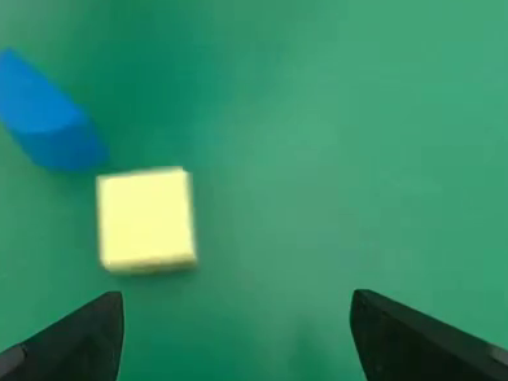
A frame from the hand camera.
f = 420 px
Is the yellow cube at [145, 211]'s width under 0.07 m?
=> yes
